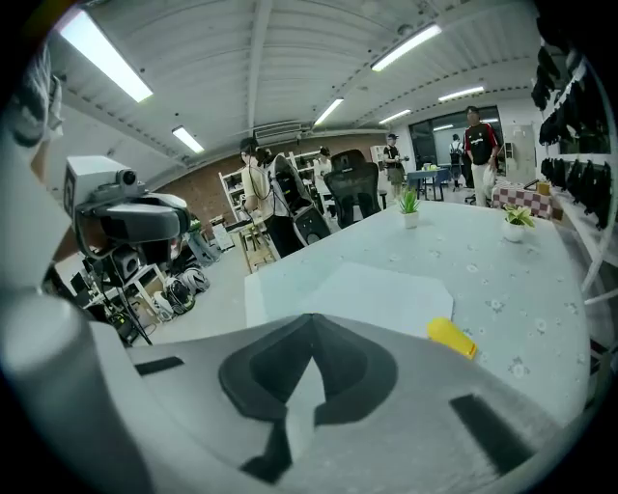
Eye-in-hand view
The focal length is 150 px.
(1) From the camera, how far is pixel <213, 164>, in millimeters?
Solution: ~3637 mm
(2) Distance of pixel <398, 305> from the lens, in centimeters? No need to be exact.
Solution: ~18 cm
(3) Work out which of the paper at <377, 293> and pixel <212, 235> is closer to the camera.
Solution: the paper at <377, 293>
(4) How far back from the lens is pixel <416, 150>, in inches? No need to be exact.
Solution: ~167 in
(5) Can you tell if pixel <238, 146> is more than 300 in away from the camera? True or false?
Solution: false
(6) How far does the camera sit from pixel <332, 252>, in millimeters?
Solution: ~390 mm
